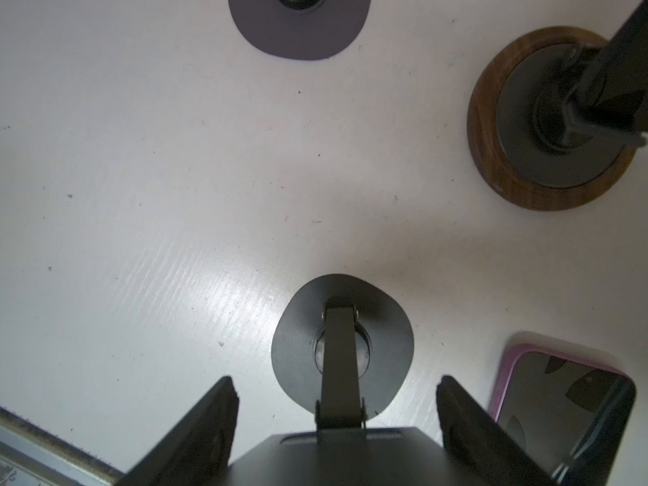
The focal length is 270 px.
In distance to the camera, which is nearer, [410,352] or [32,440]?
[410,352]

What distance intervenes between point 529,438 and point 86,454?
27.4 centimetres

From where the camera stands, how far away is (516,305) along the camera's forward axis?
0.157 m

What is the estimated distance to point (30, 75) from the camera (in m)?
0.171

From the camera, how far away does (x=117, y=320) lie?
178 mm

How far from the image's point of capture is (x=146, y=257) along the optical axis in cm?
17.4

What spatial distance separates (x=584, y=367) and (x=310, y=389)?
160 mm

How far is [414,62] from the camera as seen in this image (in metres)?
0.152

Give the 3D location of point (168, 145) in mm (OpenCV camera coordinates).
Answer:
(-93, -55, 167)

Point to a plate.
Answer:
(338, 458)

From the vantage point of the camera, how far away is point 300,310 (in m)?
0.167

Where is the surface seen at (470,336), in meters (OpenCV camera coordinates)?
(0.088, 0.053, 0.161)

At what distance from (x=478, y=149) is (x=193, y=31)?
0.581 feet

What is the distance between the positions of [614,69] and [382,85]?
0.101 metres

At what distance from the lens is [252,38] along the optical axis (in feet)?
0.517

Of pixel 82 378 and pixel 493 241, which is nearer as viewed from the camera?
pixel 493 241

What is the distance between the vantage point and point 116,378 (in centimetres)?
18.0
